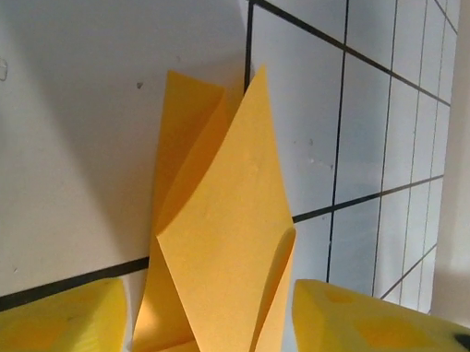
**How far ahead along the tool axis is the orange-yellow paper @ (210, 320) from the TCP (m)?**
0.029 meters.

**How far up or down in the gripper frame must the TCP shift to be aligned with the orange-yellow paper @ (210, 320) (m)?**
0.043 meters down.

